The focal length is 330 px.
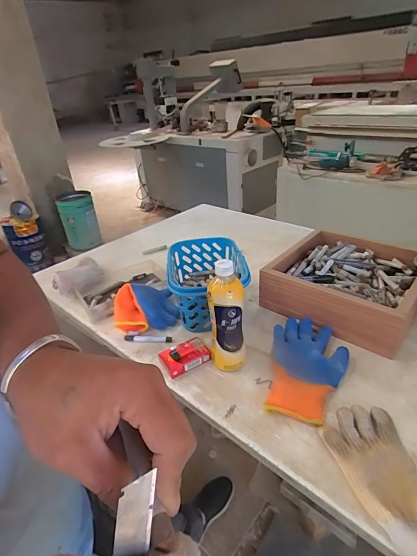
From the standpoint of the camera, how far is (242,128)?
2.645 metres

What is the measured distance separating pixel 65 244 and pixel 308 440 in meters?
2.458

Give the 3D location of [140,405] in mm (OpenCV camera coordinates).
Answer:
(-40, 75, 193)

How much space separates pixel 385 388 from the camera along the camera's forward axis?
22.54 inches

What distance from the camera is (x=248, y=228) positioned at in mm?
1221

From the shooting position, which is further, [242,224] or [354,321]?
[242,224]

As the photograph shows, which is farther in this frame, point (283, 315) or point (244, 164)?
point (244, 164)

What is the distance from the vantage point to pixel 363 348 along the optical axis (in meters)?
0.655

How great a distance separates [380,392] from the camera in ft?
1.850

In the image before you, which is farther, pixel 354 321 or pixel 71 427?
pixel 354 321

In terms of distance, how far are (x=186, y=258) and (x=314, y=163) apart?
1.555 metres

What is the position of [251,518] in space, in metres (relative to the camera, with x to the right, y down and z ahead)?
(0.141, 0.793, 1.094)

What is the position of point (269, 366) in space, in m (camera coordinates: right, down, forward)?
(0.115, 0.167, 0.621)

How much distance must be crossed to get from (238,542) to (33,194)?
7.975ft

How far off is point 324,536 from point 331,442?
793 millimetres

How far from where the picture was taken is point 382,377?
59.0 cm

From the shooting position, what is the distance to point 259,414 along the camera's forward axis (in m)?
0.546

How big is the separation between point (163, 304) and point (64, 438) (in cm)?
60.2

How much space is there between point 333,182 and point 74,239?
6.018 feet

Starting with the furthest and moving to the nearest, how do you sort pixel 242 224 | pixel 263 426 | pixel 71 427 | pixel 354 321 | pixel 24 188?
pixel 24 188, pixel 242 224, pixel 354 321, pixel 263 426, pixel 71 427

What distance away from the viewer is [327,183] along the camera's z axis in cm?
200.8

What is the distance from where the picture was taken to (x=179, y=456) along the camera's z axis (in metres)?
0.185

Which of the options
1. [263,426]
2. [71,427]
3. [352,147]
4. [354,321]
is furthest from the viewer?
[352,147]
